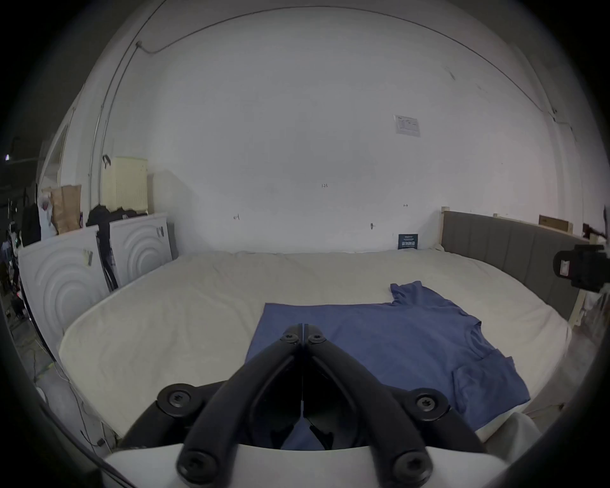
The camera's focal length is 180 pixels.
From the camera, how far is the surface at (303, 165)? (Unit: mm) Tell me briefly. From the lens, the surface at (303, 165) is about 1167 mm away.
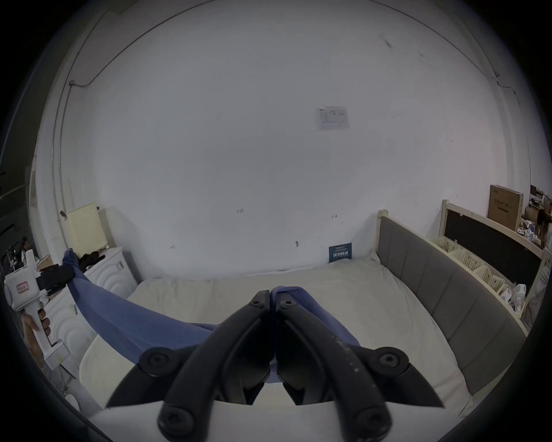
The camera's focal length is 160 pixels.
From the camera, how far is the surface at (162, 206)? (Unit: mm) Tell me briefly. From the lens, the surface at (162, 206) is about 1047 mm away.
